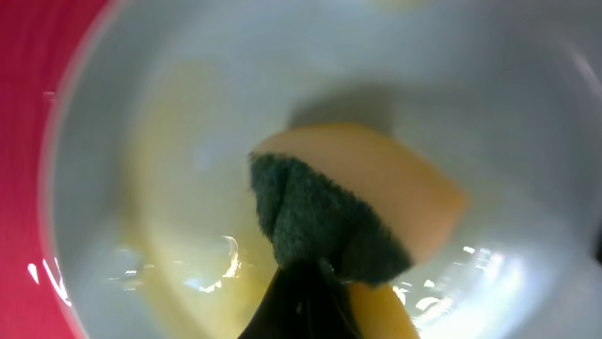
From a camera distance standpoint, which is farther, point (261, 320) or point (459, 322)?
point (459, 322)

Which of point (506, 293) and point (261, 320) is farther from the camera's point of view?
point (506, 293)

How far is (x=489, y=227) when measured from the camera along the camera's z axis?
0.340 feet

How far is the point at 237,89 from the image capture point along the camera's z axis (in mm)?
96

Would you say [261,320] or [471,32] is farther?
[471,32]

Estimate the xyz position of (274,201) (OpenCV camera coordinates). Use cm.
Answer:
(-0.9, 1.0, 10.0)

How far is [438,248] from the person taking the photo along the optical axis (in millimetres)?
105

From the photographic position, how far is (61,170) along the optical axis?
0.350ft

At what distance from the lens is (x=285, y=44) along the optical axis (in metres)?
0.10

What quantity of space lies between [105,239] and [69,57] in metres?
0.06

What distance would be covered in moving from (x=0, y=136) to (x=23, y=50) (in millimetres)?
31

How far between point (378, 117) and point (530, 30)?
5.4cm

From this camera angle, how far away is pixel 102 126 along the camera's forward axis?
4.05 inches

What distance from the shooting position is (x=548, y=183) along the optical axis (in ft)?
0.34

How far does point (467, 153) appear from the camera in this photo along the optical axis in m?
0.10

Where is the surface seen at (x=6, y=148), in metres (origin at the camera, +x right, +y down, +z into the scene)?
(-0.103, -0.008, 0.105)

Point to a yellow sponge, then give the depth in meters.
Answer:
(377, 197), 0.097 meters

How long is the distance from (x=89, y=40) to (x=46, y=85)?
0.02 m
